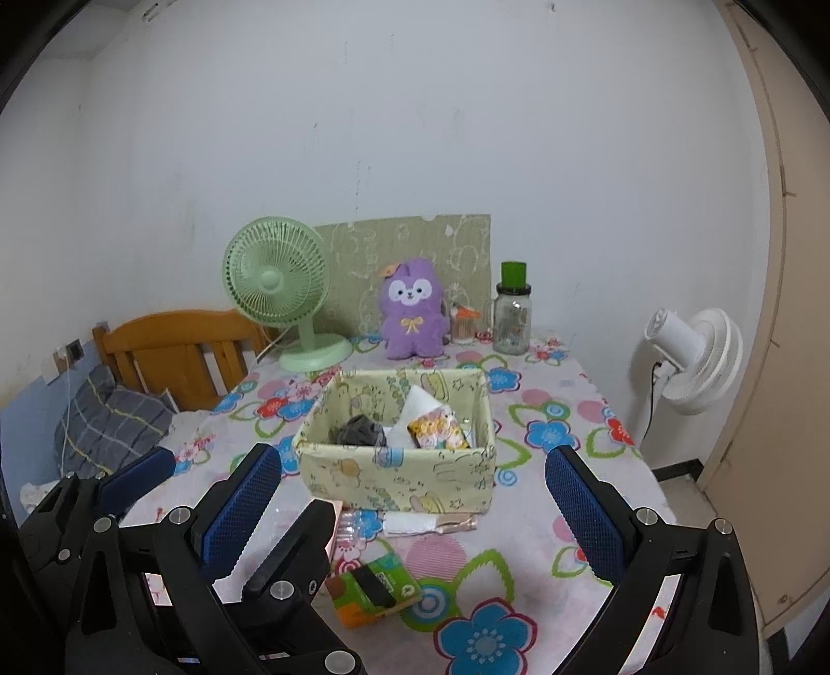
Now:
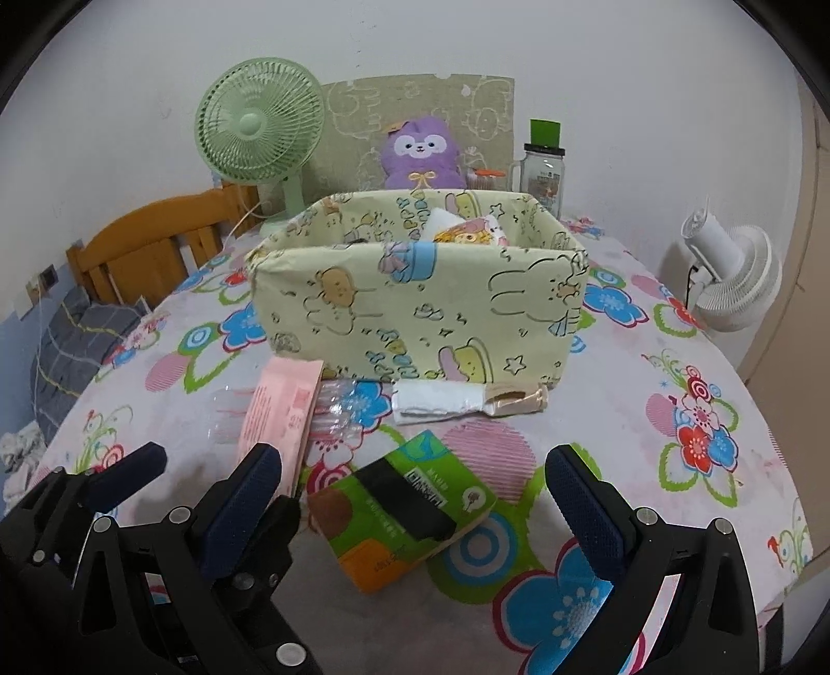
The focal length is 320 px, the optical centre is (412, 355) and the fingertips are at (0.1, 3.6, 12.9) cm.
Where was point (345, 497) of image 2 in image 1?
[344, 581]
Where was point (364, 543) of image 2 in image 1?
[350, 604]
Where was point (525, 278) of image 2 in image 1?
[453, 465]
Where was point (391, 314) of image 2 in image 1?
[380, 481]
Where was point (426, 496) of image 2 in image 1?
[384, 586]
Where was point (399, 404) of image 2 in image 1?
[386, 527]
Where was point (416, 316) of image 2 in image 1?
[395, 482]
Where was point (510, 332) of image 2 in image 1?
[450, 489]
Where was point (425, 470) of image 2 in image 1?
[386, 574]
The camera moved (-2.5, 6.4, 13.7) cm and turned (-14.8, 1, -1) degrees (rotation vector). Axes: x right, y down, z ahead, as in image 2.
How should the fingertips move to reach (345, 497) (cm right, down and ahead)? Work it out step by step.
In image 1: (344, 581)
Lens distortion: too large to triangulate
Estimated depth ~ 12.8 cm
Right of the camera ~ -2.9 cm
Down from the camera ~ 6.2 cm
Offset = (right, down, depth) - fingertips = (-2.9, 6.2, 12.8) - (0.1, 3.6, 12.9) = (-3.0, 2.6, -0.1) cm
Between the fingers? no
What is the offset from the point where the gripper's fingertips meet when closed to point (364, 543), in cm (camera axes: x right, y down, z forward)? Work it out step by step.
In image 1: (350, 604)
Lens distortion: too large to triangulate
Estimated depth ~ 11.2 cm
Right of the camera ~ -1.9 cm
Down from the camera ~ 7.6 cm
Offset = (right, down, depth) - fingertips = (-1.9, 7.6, 11.2) - (0.1, 3.6, 12.9) = (-2.0, 4.0, -1.7) cm
Between the fingers? no
